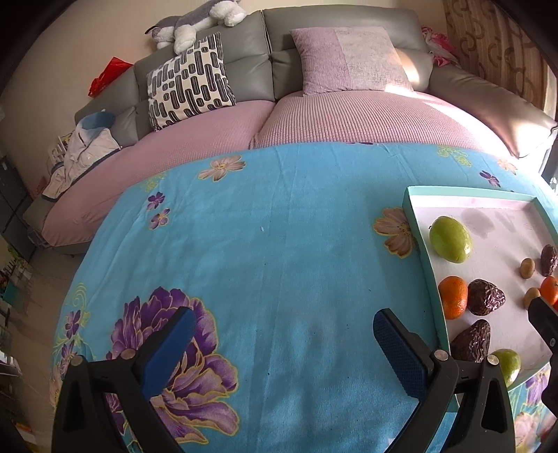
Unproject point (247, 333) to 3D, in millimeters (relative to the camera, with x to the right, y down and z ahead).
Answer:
(-31, 77, 175)

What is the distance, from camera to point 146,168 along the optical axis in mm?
495

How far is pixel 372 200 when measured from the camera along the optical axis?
0.810ft

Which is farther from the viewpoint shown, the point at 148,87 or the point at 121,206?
the point at 148,87

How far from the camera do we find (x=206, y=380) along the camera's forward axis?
15.2cm

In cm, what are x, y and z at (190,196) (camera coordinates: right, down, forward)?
(-15.0, -8.2, 32.1)

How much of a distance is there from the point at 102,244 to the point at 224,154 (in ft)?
0.982

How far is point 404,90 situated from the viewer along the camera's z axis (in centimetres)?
50.5

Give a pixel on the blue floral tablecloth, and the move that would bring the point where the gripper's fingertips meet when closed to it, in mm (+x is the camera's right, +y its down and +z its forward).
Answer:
(279, 244), offset (-4, -37, 102)

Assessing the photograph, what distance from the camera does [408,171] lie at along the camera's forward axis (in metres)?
0.268

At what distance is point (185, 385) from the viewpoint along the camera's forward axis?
150 mm

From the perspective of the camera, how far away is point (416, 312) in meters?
0.156

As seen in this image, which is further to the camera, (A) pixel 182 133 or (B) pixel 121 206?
(A) pixel 182 133

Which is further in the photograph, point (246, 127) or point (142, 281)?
point (246, 127)

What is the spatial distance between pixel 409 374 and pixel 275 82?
1018 mm

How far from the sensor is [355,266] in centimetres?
19.8

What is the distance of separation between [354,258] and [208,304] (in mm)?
153

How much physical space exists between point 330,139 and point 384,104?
24.4 centimetres
